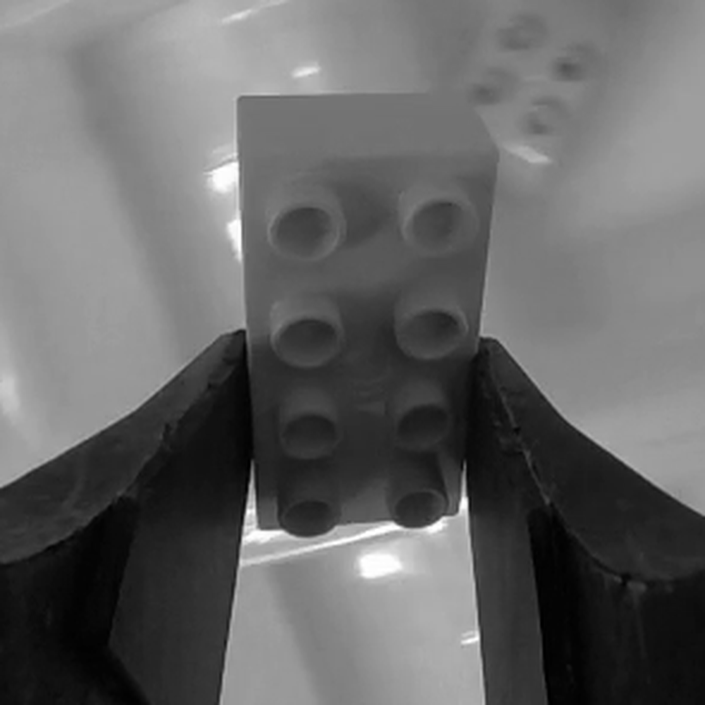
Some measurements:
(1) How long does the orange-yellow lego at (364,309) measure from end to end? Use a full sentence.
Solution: In the real world, the longest dimension of the orange-yellow lego at (364,309) is about 6.2 cm.
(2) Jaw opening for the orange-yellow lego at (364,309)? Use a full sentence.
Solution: From the image, the width of the orange-yellow lego at (364,309) is estimated at 3.0 cm.
